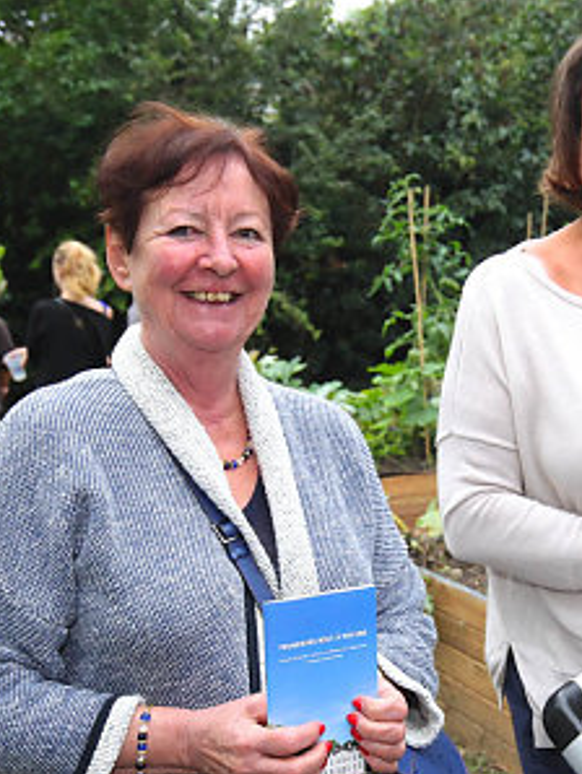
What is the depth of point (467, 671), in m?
3.721
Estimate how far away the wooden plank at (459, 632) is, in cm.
374.8
